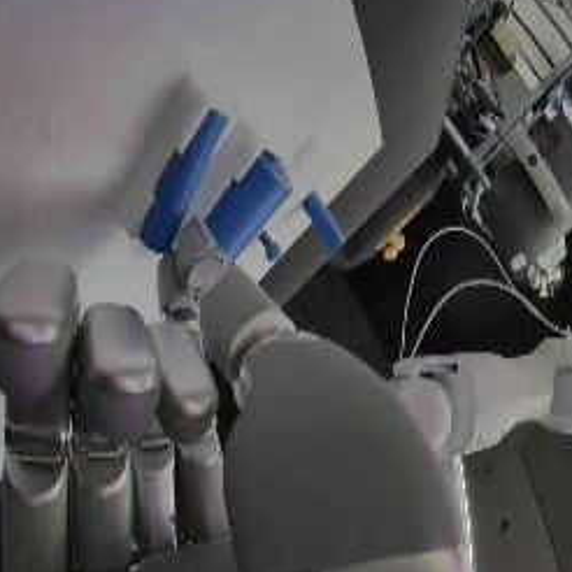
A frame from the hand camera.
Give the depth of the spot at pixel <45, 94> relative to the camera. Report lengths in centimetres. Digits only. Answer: 6.3
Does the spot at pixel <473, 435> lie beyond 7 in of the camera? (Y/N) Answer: Y
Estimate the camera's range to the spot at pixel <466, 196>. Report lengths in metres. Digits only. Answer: 1.367
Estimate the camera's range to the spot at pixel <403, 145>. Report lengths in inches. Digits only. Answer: 16.3
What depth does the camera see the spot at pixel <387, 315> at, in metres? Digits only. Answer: 3.342
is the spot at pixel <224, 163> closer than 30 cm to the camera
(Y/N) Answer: Y
